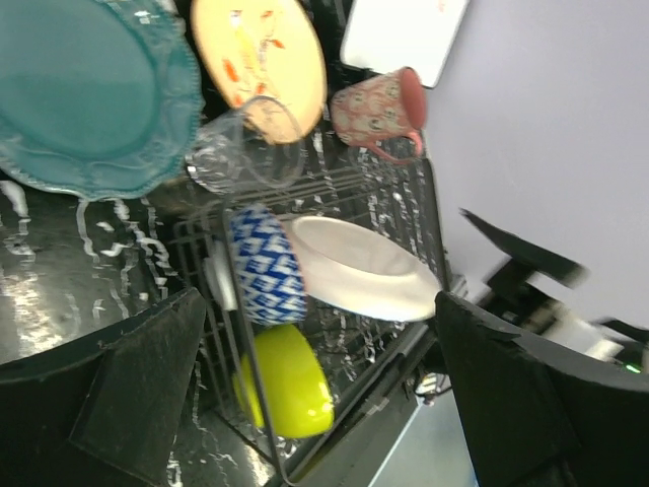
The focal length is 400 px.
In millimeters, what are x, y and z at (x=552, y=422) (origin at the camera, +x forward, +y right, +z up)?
(73, 42, -33)

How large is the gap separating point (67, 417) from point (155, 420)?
0.039 metres

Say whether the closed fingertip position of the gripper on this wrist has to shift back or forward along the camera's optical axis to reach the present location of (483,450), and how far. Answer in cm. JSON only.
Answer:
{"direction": "back", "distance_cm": 4.4}

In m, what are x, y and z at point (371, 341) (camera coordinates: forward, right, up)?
(0.646, 0.075, -0.154)

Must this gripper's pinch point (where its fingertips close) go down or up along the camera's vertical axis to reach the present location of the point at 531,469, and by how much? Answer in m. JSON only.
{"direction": "down", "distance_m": 0.026}

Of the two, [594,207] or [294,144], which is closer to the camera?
[294,144]

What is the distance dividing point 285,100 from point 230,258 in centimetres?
28.0

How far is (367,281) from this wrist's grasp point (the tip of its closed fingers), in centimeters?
19.1

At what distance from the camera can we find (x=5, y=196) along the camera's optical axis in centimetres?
27.5

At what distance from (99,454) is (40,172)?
26.5 centimetres

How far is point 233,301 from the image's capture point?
332mm

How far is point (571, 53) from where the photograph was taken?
2.451 ft

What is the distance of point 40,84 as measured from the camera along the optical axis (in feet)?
0.968

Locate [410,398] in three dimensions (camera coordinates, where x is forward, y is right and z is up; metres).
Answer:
(0.736, 0.157, -0.282)

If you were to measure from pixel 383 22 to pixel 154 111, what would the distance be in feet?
1.306

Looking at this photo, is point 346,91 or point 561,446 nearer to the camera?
point 561,446

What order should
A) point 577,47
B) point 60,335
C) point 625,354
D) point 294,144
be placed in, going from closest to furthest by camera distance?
point 60,335
point 625,354
point 294,144
point 577,47

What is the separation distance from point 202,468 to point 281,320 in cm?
18.4

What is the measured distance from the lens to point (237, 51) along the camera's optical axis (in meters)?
0.438

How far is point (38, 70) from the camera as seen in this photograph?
295mm

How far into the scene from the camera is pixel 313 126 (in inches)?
21.95

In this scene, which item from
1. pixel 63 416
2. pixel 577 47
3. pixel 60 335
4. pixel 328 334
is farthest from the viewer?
pixel 577 47

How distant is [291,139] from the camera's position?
0.421 m

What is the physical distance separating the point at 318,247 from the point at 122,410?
29.2cm

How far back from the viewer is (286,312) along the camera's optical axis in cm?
32.7

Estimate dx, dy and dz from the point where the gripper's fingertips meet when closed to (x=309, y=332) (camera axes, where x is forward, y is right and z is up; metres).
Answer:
(0.376, -0.020, -0.093)
